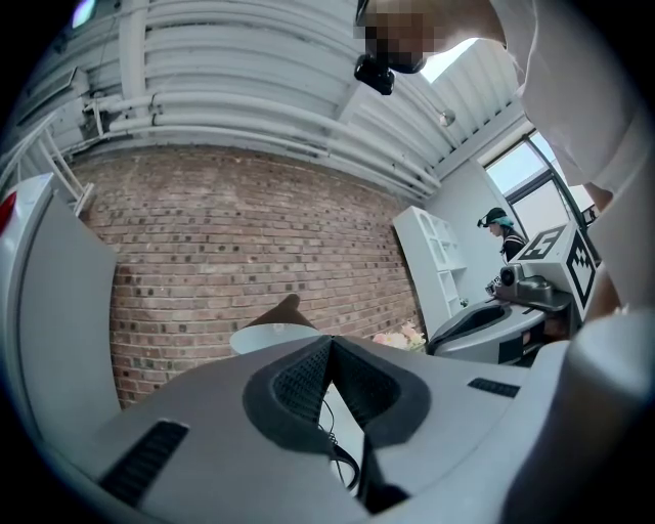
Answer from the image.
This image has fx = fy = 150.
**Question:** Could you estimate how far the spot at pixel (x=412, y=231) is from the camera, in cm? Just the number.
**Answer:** 131

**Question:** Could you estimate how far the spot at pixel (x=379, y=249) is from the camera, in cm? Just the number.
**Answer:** 134

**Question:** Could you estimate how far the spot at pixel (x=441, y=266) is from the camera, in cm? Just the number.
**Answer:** 115

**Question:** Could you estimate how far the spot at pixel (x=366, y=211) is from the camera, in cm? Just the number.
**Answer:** 148

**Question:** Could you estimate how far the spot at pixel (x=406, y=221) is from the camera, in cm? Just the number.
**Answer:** 137

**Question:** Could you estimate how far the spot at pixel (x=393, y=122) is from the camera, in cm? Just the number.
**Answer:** 137

